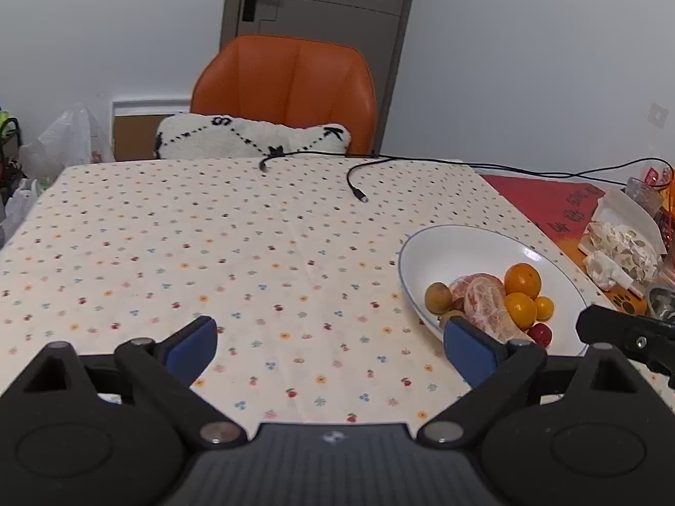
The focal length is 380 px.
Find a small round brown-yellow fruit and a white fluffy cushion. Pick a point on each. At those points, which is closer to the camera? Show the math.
Small round brown-yellow fruit: at (437, 298), depth ≈ 33.1 cm
White fluffy cushion: at (186, 134), depth ≈ 84.6 cm
Comparison: 33.1 < 84.6
Closer to the camera: small round brown-yellow fruit
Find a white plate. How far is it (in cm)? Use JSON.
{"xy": [439, 252], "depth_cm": 39.8}
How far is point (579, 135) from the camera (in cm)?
91.2
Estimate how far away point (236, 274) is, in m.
0.35
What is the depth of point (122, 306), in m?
0.29
